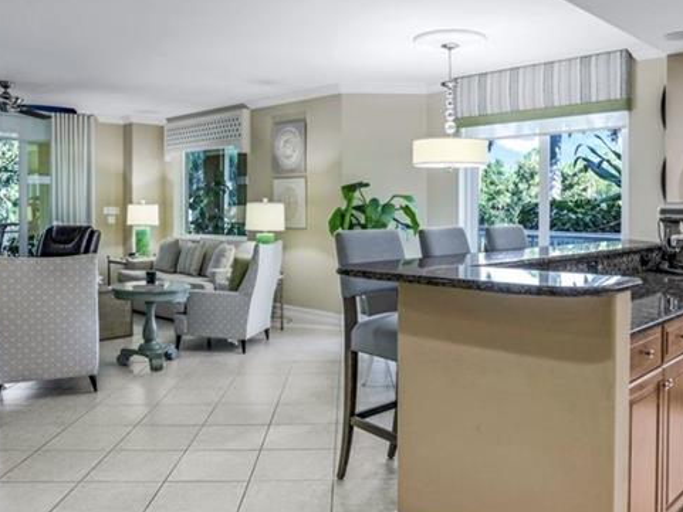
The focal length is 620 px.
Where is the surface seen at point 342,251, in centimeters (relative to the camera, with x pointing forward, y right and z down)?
(301, 2, -3)

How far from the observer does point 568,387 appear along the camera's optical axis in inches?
73.4

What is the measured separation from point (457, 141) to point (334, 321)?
2686mm

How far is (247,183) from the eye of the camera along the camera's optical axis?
7.32 m

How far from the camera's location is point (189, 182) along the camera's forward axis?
8.65 metres

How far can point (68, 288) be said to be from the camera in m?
4.21

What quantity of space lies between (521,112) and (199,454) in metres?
3.90

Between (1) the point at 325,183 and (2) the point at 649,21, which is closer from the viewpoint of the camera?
(2) the point at 649,21

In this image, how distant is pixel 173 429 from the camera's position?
360 cm

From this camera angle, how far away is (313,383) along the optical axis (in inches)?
176

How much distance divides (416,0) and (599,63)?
2.01m

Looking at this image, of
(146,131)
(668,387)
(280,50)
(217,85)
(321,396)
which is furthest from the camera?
(146,131)

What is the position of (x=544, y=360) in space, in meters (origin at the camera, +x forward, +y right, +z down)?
(1.91, 0.63, 0.32)

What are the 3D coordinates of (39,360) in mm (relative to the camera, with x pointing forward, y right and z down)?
(4218, -1952, 666)

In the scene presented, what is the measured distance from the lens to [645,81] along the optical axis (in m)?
4.64

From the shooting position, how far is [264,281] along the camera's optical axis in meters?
5.60

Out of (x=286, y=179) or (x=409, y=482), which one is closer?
(x=409, y=482)

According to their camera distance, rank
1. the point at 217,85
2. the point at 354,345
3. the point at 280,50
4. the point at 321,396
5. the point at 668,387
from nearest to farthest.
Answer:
the point at 668,387 → the point at 354,345 → the point at 321,396 → the point at 280,50 → the point at 217,85

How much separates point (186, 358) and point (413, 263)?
10.3 feet

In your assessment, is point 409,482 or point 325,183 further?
point 325,183

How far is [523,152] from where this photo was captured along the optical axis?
5.66 m

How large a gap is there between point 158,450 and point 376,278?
1.70 metres

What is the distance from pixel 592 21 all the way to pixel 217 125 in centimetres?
485
